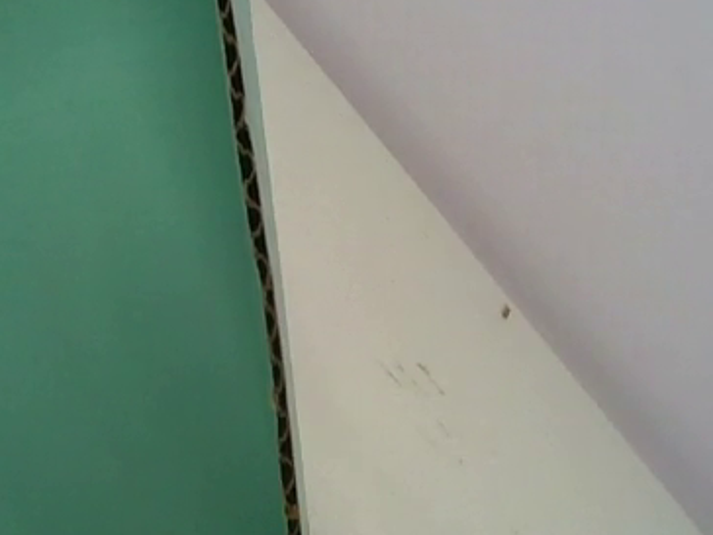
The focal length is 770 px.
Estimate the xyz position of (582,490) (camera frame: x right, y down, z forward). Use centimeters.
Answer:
(13.1, 13.0, 45.3)

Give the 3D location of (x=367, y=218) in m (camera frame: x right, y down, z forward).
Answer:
(0.005, -0.028, 0.444)

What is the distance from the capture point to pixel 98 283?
10.6 cm

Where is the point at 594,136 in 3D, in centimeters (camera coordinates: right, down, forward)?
(13.2, -7.3, 44.5)

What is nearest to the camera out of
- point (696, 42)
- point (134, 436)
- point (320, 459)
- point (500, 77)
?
point (134, 436)

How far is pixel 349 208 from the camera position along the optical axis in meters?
0.435

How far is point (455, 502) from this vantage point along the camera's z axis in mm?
361

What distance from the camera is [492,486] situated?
0.390m

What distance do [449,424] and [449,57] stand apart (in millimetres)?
213

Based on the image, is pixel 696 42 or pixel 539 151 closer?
pixel 696 42

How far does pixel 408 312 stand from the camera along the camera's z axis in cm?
42.2

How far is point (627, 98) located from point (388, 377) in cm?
20.1

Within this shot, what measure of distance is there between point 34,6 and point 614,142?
384mm

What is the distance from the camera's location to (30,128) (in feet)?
0.357

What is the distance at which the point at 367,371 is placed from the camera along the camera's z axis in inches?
14.44

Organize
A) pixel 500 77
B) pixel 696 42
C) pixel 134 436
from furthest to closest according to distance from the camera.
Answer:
1. pixel 500 77
2. pixel 696 42
3. pixel 134 436

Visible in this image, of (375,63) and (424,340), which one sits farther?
(375,63)

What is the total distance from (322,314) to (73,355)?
0.260m

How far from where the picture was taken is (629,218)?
0.454 metres

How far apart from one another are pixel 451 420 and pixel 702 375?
0.176m

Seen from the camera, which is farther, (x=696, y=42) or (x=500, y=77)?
(x=500, y=77)

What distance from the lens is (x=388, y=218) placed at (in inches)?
18.13

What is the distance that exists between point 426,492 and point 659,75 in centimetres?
24.9
